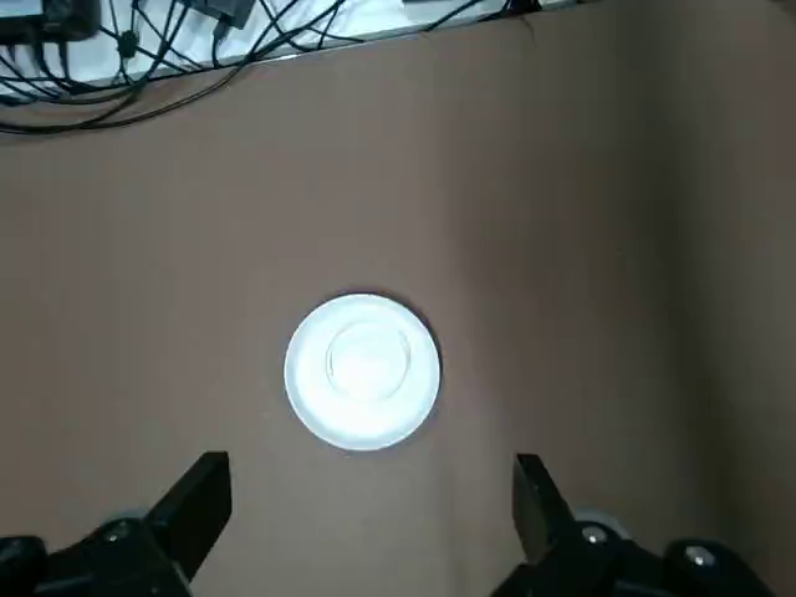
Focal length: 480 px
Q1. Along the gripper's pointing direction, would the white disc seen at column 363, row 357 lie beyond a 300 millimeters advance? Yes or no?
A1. Yes.

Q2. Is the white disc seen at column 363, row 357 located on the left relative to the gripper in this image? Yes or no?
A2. Yes.

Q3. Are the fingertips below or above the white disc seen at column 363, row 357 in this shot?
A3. Below.

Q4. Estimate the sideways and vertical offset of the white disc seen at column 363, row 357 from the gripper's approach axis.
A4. 43 millimeters left, then 67 millimeters down.

